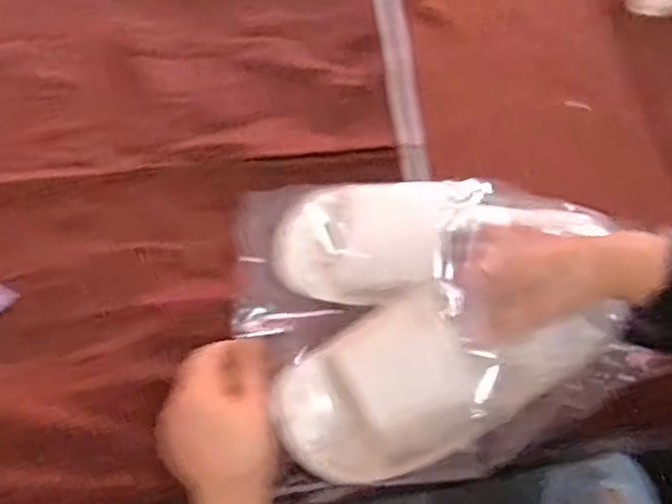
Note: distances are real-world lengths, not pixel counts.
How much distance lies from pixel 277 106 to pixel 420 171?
167 millimetres

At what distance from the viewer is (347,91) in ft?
2.257

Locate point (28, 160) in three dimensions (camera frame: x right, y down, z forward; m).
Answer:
(-0.271, -0.079, 0.652)

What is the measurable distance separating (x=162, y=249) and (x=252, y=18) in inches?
11.05

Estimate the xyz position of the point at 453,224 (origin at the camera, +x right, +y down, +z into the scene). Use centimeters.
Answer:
(9.4, -2.1, 53.0)

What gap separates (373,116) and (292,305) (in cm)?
22.5

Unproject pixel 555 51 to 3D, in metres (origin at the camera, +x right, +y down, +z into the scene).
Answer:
(0.226, -0.204, 0.690)

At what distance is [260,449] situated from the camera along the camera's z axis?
467 millimetres

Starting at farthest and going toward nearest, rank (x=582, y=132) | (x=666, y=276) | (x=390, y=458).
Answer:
(x=582, y=132), (x=390, y=458), (x=666, y=276)

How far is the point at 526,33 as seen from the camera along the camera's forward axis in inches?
27.93

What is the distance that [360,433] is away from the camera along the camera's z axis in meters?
0.475

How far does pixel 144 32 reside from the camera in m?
0.722

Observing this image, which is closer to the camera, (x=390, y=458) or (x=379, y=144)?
(x=390, y=458)

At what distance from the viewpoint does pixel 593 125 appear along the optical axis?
2.120ft

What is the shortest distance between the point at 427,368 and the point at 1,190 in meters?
0.410

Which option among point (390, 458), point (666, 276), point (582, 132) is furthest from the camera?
point (582, 132)

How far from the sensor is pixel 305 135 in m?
0.675

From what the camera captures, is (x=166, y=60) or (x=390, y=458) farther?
(x=166, y=60)

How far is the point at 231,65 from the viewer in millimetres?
710

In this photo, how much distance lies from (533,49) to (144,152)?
40.1 cm

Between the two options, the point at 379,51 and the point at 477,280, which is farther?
the point at 379,51

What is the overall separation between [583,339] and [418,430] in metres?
0.138

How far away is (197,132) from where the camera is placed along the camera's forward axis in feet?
2.234
